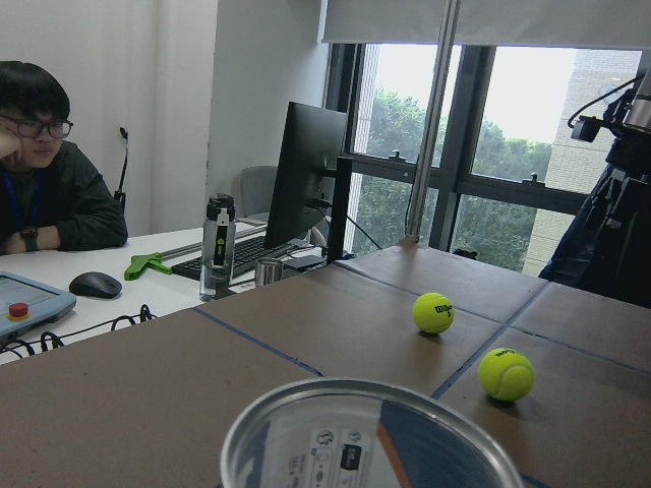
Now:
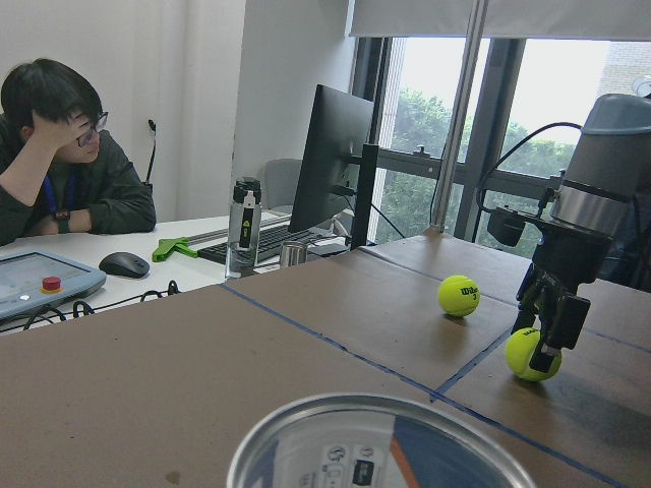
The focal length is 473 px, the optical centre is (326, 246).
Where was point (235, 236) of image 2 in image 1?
[209, 253]
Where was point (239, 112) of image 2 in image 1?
[213, 120]
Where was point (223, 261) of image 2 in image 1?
[198, 278]
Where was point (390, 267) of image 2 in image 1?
[365, 282]
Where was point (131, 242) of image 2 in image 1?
[102, 259]
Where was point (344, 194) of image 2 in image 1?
[319, 207]
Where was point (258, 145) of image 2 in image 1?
[233, 153]
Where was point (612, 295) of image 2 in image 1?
[582, 304]
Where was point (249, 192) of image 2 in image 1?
[223, 210]
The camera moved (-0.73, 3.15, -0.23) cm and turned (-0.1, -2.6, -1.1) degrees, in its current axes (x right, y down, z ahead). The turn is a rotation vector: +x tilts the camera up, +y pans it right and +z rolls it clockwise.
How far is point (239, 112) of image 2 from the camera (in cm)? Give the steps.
Same point in image 1: (213, 120)
Lens distortion: small
Without the rotation = (213, 120) rotated by (0.1, 2.6, 1.1) degrees = (238, 118)
Disparity in y = 118 - 112 = 6 px, too small to triangulate
Depth by eye: about 228.5 cm
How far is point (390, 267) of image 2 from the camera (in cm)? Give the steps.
Same point in image 1: (365, 282)
Lens distortion: small
Without the rotation = (365, 282) rotated by (0.1, 2.6, 1.1) degrees = (386, 282)
Disparity in y = 282 - 267 = 15 px
Pixels from centre = 282 - 246 = 36 px
Depth = (focal length * move down - pixels from centre * move ahead) / disparity = (473 * 3.15 - 36 * (-0.23)) / 15 = (1489.95 - (-8.28)) / 15 = 1498.23 / 15 = 99.9 cm
